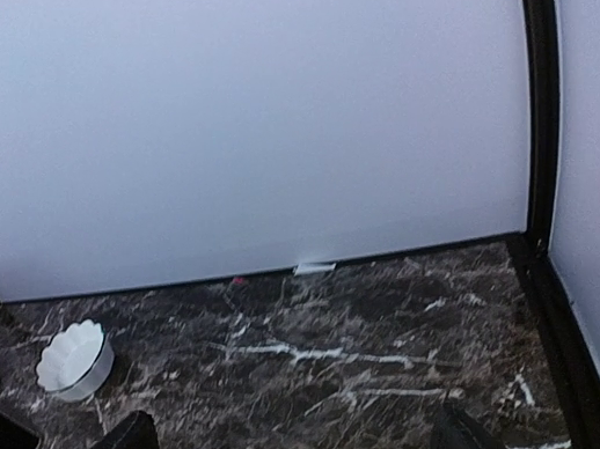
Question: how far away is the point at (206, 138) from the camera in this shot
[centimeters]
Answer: 50.4 cm

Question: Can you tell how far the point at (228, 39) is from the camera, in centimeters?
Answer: 42.6 cm

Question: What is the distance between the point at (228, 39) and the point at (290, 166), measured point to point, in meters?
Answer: 0.179 m

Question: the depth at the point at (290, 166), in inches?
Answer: 20.2 in

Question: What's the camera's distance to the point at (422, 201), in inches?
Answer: 20.5 in

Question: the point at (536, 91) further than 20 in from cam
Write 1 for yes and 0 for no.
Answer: 0

